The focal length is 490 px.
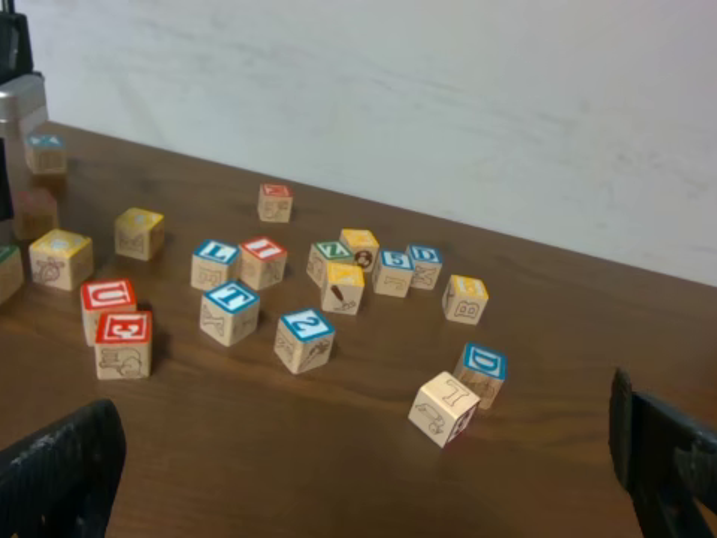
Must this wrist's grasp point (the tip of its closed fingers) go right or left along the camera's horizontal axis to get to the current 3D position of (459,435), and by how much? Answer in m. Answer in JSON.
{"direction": "right", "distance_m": 0.067}

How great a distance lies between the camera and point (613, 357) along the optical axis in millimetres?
450

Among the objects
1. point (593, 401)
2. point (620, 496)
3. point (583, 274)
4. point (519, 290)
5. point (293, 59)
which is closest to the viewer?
point (620, 496)

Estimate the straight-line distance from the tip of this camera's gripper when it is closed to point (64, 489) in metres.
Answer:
0.05

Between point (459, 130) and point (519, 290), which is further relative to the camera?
point (459, 130)

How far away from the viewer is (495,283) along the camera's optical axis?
51.7 cm

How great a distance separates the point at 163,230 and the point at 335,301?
16.3cm

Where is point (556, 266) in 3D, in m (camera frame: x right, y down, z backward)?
(0.242, -0.003, -0.590)

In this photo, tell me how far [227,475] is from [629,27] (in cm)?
57.4

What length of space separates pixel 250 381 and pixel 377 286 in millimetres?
160

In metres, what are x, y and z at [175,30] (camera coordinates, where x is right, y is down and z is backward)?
(-0.206, -0.269, -0.544)

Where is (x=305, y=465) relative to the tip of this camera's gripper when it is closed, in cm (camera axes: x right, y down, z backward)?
(-3.1, 7.9, -18.6)

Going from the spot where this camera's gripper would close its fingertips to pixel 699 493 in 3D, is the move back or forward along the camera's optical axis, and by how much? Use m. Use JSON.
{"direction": "back", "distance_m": 0.023}

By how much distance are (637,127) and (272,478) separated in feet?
1.81

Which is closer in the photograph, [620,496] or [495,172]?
[620,496]

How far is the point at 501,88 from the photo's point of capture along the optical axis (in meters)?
0.55

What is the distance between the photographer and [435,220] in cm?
61.9

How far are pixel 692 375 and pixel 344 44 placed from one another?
1.616ft

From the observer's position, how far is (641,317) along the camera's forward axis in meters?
0.53

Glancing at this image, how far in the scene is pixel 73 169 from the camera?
0.52m

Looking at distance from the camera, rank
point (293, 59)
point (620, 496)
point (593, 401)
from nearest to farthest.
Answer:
point (620, 496)
point (593, 401)
point (293, 59)

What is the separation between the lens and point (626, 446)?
3.57 inches

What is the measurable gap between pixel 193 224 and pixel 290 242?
9.6 centimetres

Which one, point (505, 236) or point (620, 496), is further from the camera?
point (505, 236)

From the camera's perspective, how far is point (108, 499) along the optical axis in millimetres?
87

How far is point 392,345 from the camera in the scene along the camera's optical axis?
0.39 meters

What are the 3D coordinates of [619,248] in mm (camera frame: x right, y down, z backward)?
(346, -27, -637)
